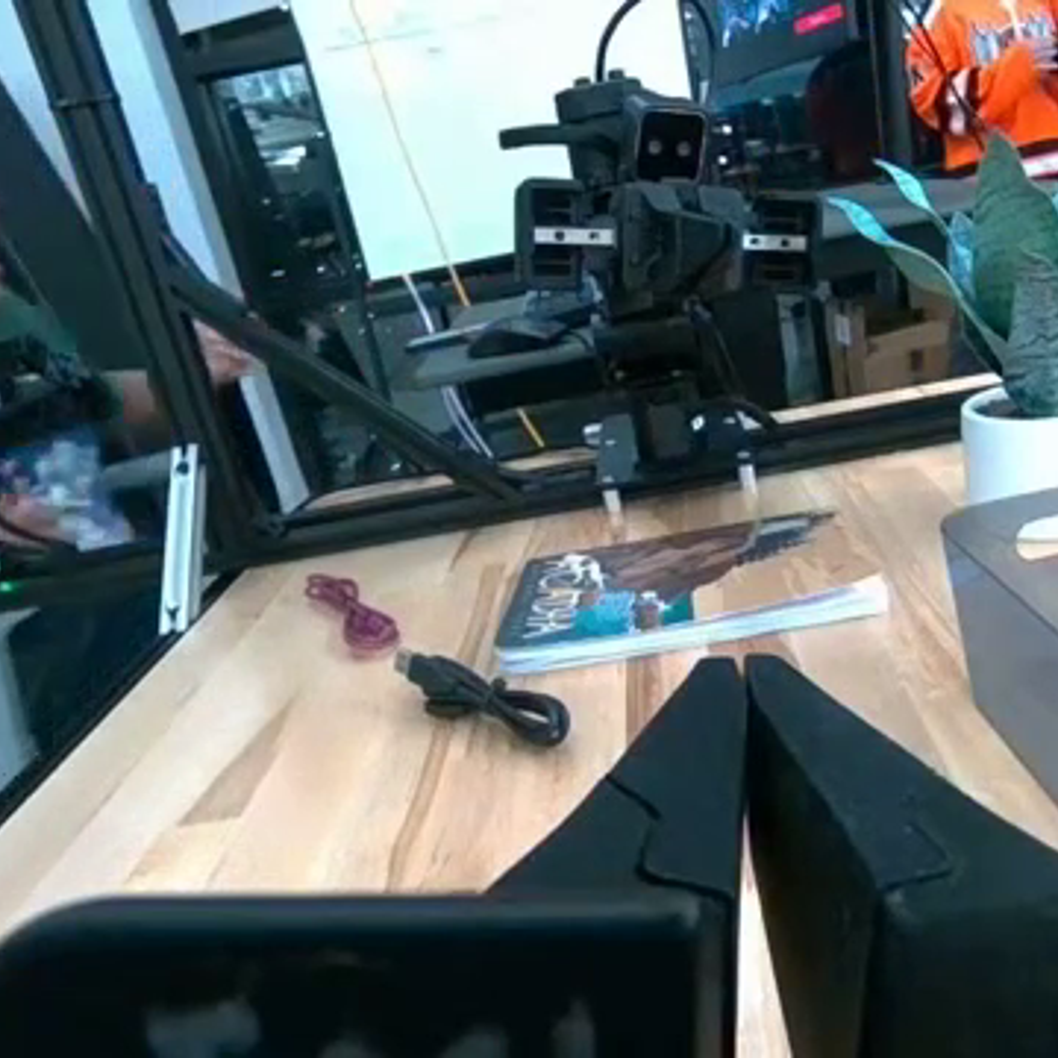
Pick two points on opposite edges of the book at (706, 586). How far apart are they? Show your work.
Physical size ≈ 22.2 cm
Opposite edges: (500, 623), (871, 558)
Size in the image = √((871 − 500)² + (623 − 558)²) = 377 px
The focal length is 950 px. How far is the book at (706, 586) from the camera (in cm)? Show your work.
Distance = focal length × physical size / size in the image = 950 × 22.2 / 377 = 55.9 cm
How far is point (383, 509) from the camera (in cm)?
78.5
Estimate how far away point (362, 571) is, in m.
0.71
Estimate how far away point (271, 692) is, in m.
0.55
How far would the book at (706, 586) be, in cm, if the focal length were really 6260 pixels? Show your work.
Distance = focal length × physical size / size in the image = 6260 × 22.2 / 377 = 368.6 cm
